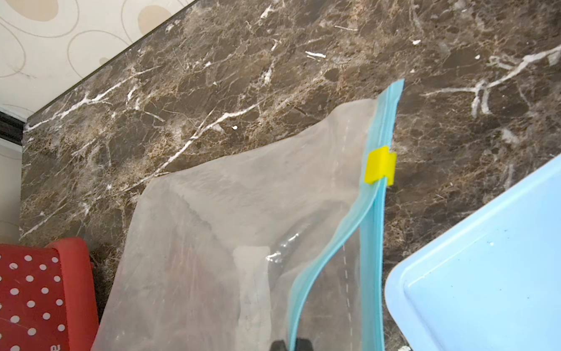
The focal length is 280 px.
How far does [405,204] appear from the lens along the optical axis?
0.238 metres

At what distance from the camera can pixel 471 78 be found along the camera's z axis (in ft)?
0.830

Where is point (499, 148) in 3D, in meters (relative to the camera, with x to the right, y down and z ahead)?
(0.180, -0.021, 0.226)

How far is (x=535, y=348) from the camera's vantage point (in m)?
0.176

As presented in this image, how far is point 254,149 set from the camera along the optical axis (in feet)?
1.022

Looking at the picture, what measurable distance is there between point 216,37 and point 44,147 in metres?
0.321

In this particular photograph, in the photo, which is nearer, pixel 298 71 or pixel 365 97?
pixel 365 97

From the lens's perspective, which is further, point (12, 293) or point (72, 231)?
point (72, 231)

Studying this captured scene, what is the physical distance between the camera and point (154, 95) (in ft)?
1.320

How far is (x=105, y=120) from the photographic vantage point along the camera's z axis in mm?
423

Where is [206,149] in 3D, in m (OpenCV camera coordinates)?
(-0.086, -0.028, 0.337)

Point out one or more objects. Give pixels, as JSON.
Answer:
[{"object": "empty zipper bag", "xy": [216, 251]}]

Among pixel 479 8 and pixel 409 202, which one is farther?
pixel 479 8

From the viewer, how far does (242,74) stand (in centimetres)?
35.5

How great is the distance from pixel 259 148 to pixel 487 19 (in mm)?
246

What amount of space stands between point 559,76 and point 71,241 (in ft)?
1.645

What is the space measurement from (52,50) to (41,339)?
0.410 m

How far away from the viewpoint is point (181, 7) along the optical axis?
475 mm
